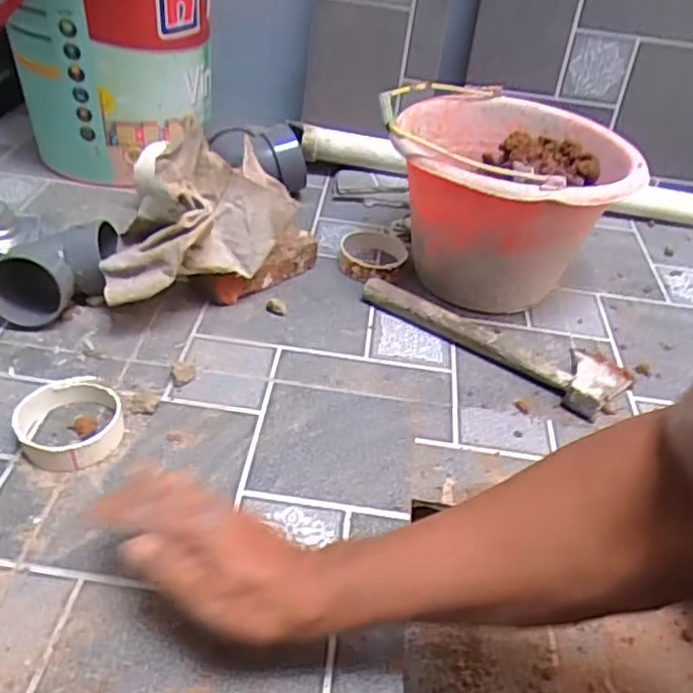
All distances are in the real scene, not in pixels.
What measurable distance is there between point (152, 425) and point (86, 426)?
0.06 m

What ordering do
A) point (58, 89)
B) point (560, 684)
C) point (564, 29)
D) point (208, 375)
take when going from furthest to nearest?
point (564, 29)
point (58, 89)
point (208, 375)
point (560, 684)

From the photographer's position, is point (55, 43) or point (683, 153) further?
point (683, 153)

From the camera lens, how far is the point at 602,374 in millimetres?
730

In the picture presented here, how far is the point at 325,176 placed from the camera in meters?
1.02

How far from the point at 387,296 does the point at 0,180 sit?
0.61m

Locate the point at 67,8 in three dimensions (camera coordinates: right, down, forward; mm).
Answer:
(-346, -419, 793)

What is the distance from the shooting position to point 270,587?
39.9cm

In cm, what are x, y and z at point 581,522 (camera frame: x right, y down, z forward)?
(13.5, 10.1, 36.8)

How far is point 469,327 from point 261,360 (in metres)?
0.25

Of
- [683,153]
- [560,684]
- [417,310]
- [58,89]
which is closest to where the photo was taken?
[560,684]

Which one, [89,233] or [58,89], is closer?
[89,233]

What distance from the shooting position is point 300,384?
683mm

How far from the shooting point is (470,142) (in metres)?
0.90

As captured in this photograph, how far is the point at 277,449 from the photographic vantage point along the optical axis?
609 millimetres

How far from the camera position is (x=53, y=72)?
0.85 meters

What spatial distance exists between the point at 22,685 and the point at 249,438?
26.3cm

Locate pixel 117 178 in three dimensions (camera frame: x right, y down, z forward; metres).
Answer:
(-0.336, -0.246, 0.939)

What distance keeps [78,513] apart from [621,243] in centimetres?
87.5

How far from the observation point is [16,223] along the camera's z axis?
2.707ft

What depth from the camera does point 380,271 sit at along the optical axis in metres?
0.83

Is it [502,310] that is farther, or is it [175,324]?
[502,310]

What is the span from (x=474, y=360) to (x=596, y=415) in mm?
145
